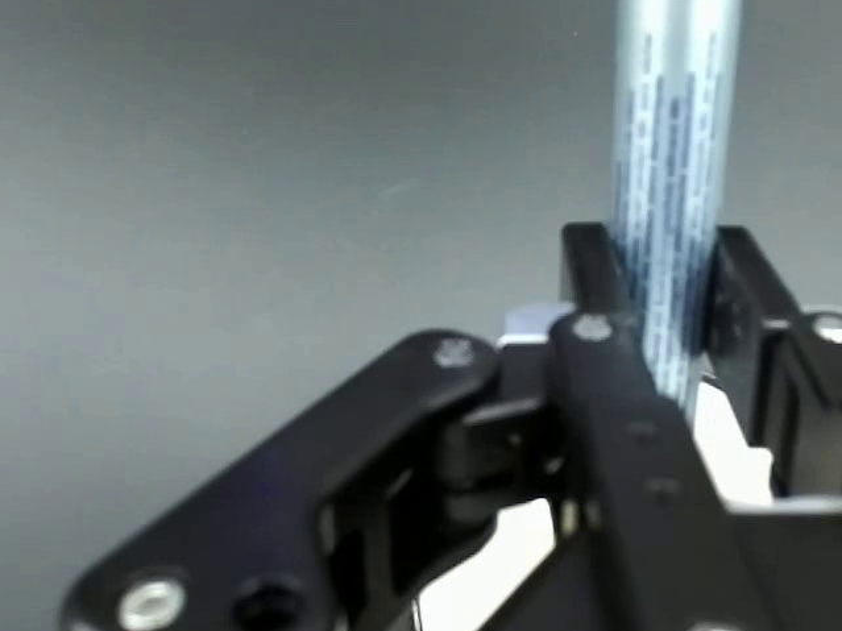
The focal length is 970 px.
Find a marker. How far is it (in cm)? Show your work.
Position in the image: (671, 99)
Edges: (613, 163), (723, 170)
Size in pixels = √((723 - 613)² + (170 - 163)²) = 110 px
Real size ≈ 1.8 cm
Depth = focal length × real size / size in pixels = 970 × 1.8 / 110 = 15.9 cm
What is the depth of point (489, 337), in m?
0.306
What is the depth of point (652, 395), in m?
0.107
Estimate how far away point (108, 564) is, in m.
0.087
